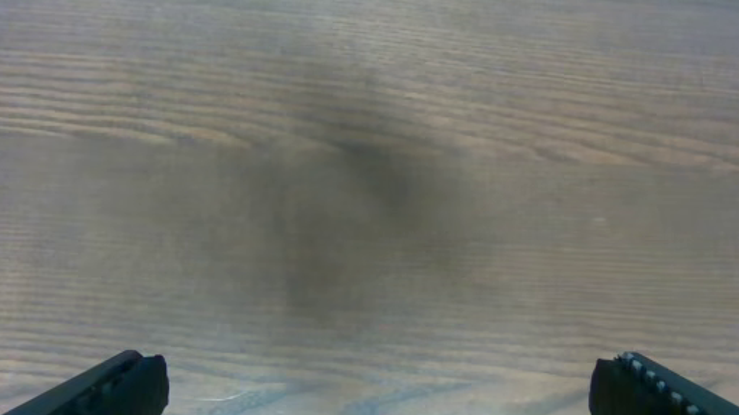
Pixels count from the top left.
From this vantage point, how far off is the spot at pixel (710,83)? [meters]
~0.450m
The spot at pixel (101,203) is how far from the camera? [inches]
~14.2in
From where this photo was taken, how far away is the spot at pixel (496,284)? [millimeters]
~360mm
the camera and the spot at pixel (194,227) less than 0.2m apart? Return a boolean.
false
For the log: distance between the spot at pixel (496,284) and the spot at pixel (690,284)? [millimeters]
~164mm
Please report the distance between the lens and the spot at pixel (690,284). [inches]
~14.7in
